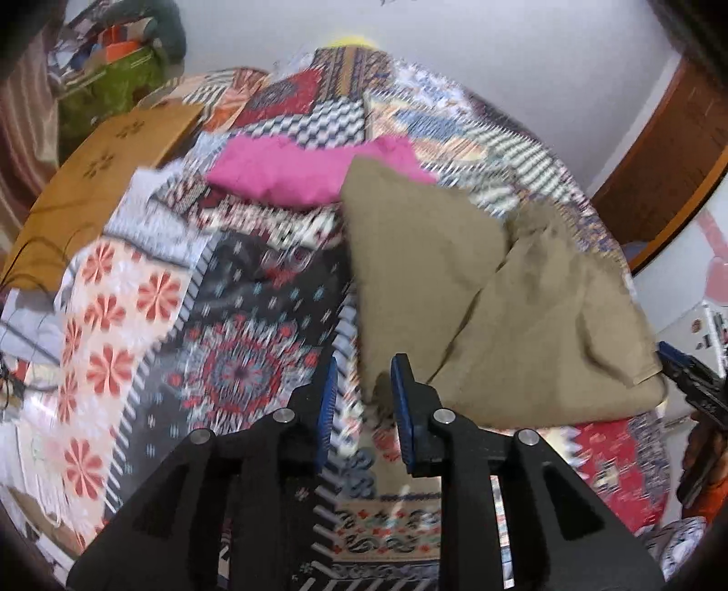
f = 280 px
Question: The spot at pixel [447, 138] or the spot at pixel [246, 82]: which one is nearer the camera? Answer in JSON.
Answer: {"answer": "spot at pixel [447, 138]"}

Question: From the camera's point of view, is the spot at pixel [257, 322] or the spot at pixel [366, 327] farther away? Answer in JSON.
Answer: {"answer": "spot at pixel [257, 322]"}

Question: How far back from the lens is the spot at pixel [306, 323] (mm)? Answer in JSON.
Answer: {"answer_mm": 191}

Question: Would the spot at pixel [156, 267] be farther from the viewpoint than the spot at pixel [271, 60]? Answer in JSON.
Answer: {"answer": false}

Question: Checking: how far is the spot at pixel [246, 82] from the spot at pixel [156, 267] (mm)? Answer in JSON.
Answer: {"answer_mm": 755}

